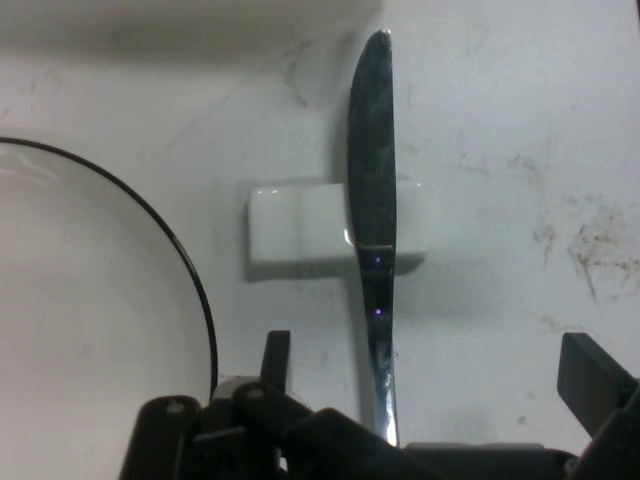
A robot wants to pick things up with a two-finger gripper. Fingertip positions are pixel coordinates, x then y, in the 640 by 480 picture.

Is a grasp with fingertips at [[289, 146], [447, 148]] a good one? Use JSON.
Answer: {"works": true}

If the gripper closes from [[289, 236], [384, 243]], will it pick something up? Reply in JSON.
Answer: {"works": false, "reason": "too_narrow"}

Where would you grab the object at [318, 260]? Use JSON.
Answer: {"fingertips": [[227, 212], [446, 251]]}

